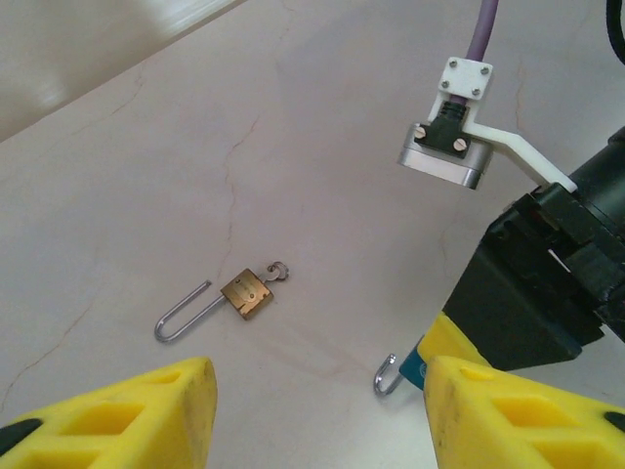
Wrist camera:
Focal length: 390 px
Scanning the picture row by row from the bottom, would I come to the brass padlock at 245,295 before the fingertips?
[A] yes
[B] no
B
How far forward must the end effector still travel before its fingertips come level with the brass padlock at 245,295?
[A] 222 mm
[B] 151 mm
B
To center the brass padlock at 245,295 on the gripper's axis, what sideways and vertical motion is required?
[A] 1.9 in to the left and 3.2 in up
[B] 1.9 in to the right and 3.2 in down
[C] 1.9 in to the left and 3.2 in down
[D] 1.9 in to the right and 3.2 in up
C
